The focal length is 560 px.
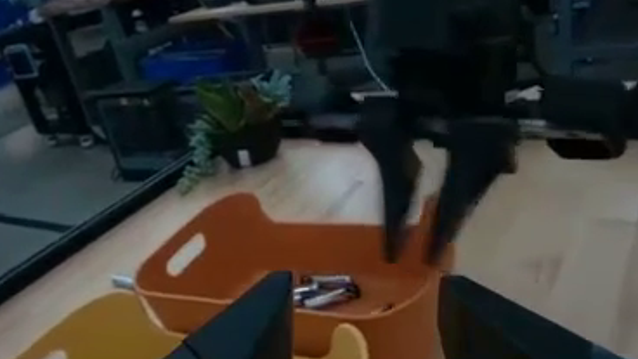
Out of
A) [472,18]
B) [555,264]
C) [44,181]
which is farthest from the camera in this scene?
[44,181]

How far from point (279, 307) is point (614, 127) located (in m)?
0.241

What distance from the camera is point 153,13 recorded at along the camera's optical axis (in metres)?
3.704

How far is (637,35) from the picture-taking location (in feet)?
10.304

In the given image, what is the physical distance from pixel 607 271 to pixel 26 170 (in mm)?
4067

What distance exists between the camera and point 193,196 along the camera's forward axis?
69.0 cm

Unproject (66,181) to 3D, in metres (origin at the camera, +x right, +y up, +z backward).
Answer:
(-1.566, -0.012, -3.453)

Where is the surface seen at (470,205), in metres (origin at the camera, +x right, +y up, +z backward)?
(0.087, -0.015, -0.322)

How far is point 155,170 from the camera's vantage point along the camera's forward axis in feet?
10.338

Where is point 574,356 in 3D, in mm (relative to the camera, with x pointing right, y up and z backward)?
(32, -22, -70)

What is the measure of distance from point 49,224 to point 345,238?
111.30 inches

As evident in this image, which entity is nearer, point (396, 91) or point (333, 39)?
point (396, 91)

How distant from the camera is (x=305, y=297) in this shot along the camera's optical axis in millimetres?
431

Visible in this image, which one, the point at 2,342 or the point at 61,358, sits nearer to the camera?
the point at 61,358

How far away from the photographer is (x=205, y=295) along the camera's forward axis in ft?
1.476

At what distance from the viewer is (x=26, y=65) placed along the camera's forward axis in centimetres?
390.8

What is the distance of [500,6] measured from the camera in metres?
0.294

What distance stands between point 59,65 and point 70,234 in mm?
3586

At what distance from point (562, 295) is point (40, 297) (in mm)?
470

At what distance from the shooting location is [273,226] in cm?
46.6

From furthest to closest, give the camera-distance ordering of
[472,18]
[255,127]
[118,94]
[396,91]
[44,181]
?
[44,181], [118,94], [255,127], [396,91], [472,18]

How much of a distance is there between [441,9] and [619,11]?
3.701 m

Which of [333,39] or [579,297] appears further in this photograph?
[333,39]
